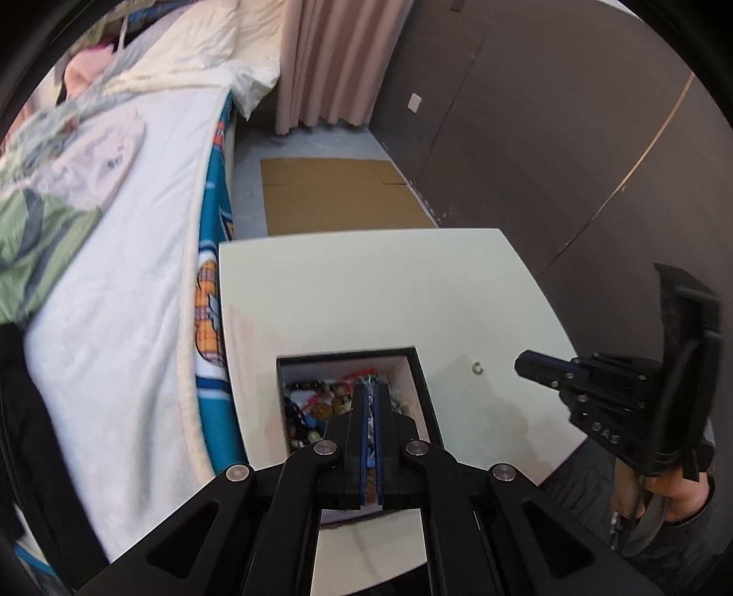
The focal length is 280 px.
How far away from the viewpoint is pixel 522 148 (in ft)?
2.197

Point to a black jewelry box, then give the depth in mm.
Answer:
(422, 381), 206 mm

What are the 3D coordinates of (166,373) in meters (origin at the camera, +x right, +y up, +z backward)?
(-0.175, -0.048, -0.195)

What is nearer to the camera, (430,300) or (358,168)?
(430,300)

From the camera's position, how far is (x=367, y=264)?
323 millimetres

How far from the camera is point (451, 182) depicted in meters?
1.017

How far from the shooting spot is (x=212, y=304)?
25.3 cm

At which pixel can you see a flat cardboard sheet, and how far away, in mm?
(339, 193), 1103 mm

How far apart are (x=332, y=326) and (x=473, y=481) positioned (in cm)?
21.6

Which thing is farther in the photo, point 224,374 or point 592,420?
point 224,374

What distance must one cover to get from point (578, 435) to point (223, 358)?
42.7 cm

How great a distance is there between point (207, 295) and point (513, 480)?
29.0cm

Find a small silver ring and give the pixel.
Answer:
(478,367)

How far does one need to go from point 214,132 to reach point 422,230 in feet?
1.546

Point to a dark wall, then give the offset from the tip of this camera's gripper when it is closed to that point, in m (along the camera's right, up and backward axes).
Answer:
(573, 138), offset (0.563, 0.529, -0.368)

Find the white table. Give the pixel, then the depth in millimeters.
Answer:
(367,294), 302 millimeters

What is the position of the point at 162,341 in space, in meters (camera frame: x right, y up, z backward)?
(-0.187, -0.021, -0.206)

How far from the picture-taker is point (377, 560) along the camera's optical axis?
166 millimetres

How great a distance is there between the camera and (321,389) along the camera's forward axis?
0.219 metres

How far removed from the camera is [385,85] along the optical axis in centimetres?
123.6

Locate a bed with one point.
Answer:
(128,239)

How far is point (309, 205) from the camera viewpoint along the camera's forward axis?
1.017m

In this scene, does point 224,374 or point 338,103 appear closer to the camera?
point 224,374
